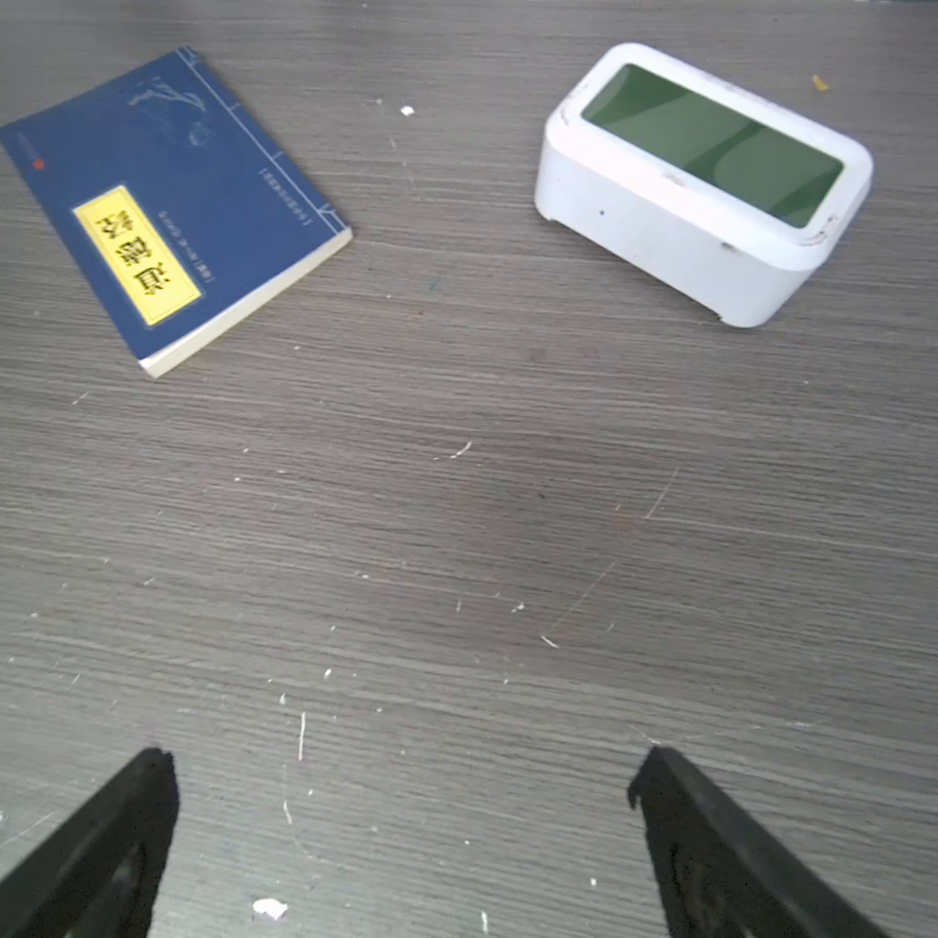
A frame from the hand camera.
[request] How far off is the blue book at (191, 220) from the hand's fingertips? Tell me briefly.
[reply] 29.4 cm away.
[request] how far forward must the claw go to be level with the yellow label at (159, 288)
Tell me briefly.
[reply] About 22.9 cm along the axis.
[request] Where's the white digital clock at (707, 184) relative to you, gripper frame, all three ways? Tell me briefly.
[reply] 13.2 cm to the right, 9.1 cm up and 19.4 cm forward.
